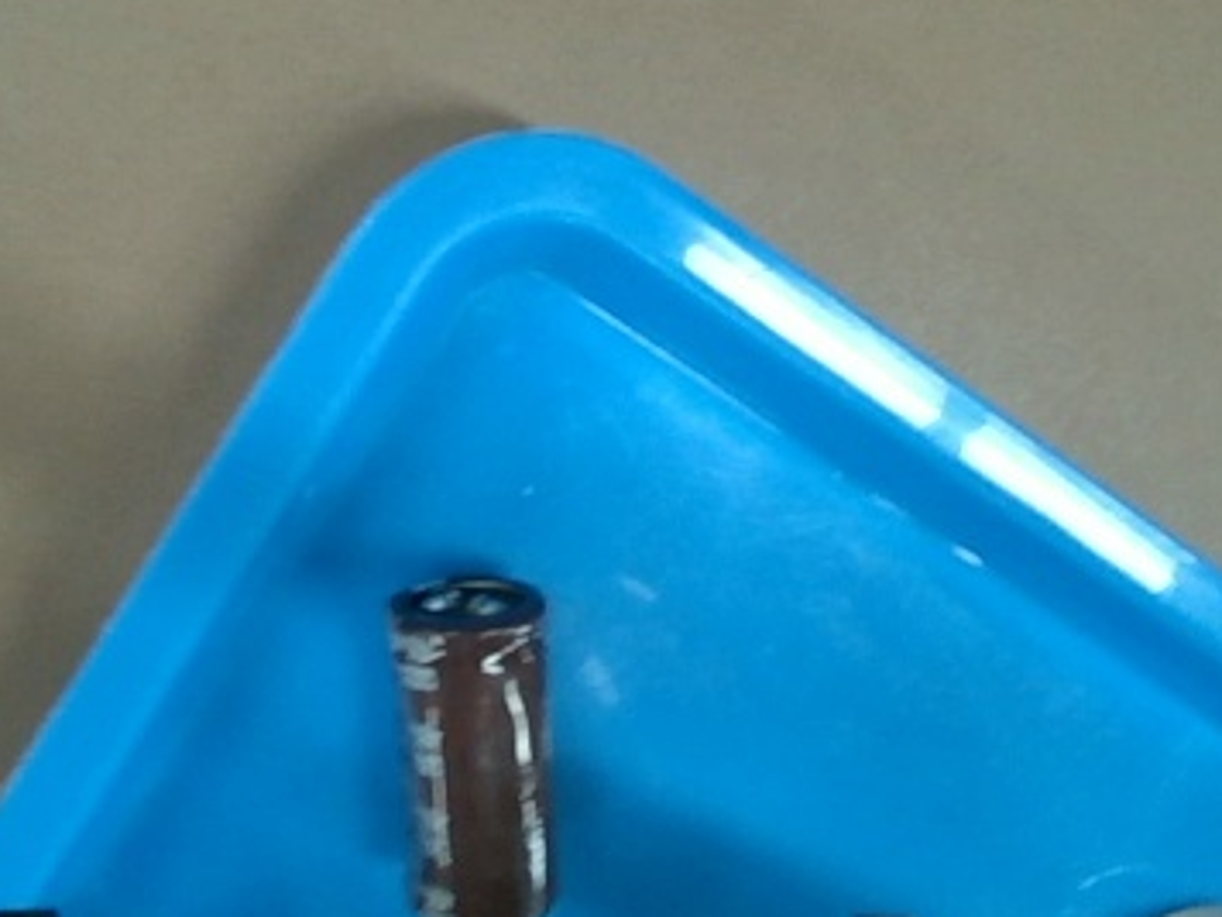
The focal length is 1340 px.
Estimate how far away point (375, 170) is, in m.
0.239
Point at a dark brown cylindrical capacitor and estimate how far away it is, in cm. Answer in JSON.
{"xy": [465, 633], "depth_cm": 23.2}
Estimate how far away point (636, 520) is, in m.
0.261
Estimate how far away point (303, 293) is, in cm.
24.3
